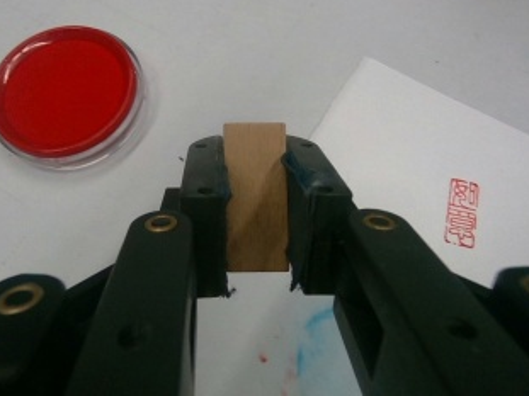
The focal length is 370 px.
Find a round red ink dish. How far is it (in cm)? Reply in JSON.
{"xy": [67, 82], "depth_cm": 18.9}
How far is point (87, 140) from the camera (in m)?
0.177
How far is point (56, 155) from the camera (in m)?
0.176
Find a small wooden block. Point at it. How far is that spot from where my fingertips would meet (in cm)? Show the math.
Where the fingertips would meet: pixel (247, 176), depth: about 10.8 cm
Small wooden block: pixel (254, 140), depth: about 10.1 cm
Ahead = object depth - fingertip depth = 10.1 - 10.8 = -0.7 cm
Right of the fingertips: about 0.1 cm
Down from the fingertips: about -1.0 cm
Straight-line distance = sqrt(ahead^2 + right^2 + down^2) = sqrt((-0.7)^2 + 0.1^2 + (-1.0)^2) = 1.2 cm
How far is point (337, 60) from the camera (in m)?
0.200
